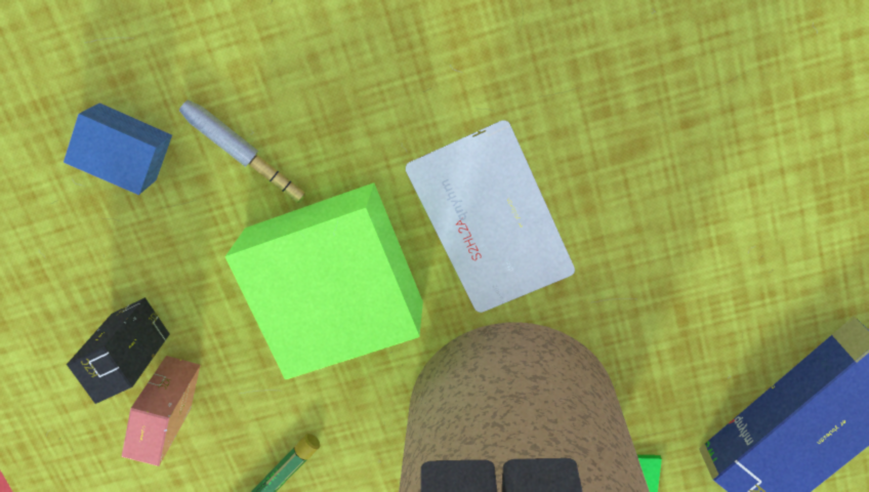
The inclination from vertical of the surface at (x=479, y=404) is 0°.
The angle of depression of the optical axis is 69°.
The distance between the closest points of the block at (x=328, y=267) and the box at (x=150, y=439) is 5.4 cm.
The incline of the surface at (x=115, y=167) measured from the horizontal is 0°.
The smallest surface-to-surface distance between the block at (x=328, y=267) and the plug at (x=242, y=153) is 0.4 cm.
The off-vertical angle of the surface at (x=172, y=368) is 0°.
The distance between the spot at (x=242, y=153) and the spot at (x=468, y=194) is 10.9 cm.
